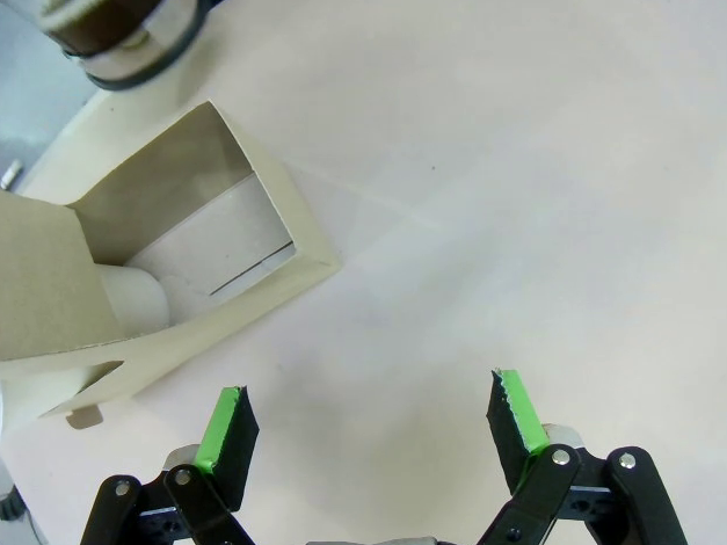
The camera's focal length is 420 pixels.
### Measure the straight-line distance from the carrier at (168, 261) to point (508, 360). I need it in cm.
about 22.3 centimeters

### Identify whichever of point (508, 360) and the carrier at (168, 261) lies farther from the camera.
the carrier at (168, 261)

### What's the depth of point (375, 251) in this frame, in cm?
about 24.2 centimeters

### what is distance of point (331, 286) to the camera
I need it in cm.
about 24.4 centimeters

### Of point (87, 251) and point (547, 24), which has the smaller depth?
point (87, 251)

### How far back from the lens is point (260, 80), in cm?
about 26.4 centimeters

### From the camera's point of view, is point (312, 203) more than 11 centimeters away?
yep

